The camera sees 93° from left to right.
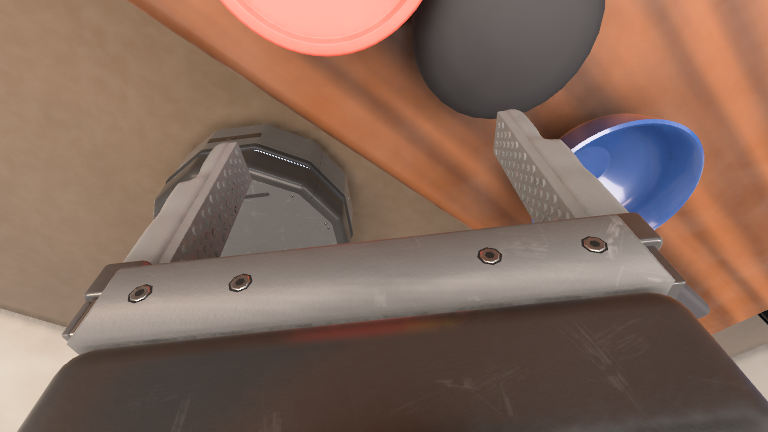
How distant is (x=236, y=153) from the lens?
0.501ft

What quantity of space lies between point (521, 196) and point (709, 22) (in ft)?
0.67

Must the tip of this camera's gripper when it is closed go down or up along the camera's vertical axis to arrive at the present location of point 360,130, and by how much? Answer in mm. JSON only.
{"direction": "up", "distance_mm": 29}

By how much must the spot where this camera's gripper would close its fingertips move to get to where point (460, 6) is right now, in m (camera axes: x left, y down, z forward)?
(-0.042, -0.068, 0.009)

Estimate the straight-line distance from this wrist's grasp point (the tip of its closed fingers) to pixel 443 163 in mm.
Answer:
126

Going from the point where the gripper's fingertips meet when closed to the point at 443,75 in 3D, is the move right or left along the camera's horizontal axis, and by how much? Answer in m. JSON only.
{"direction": "right", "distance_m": 0.038}

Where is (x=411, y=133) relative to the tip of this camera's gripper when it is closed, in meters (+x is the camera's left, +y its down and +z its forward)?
(-0.026, -0.028, 0.097)

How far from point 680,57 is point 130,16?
1.06 m

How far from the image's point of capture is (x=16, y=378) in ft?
4.48

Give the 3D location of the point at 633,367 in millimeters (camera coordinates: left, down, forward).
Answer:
(-36, 22, 52)

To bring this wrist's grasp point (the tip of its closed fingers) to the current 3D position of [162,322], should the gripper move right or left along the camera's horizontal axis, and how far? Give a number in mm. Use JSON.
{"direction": "left", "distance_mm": 35}

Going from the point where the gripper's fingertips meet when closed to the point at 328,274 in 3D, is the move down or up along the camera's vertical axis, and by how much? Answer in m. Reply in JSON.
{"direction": "down", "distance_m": 0.042}

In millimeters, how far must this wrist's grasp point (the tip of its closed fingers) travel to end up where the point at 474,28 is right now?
80

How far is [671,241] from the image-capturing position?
0.34 metres

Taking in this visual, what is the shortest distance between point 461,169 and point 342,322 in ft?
0.76

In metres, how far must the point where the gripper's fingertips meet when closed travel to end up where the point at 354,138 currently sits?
0.10

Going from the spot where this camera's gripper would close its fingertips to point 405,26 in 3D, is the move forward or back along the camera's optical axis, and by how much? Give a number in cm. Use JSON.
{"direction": "forward", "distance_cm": 5.4}

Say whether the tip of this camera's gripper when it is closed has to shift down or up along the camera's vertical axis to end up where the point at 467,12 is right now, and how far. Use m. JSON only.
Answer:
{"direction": "up", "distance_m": 0.065}

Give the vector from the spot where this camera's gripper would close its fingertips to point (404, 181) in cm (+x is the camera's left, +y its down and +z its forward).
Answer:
(-2.3, 0.3, 12.5)

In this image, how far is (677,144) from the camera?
0.24 meters
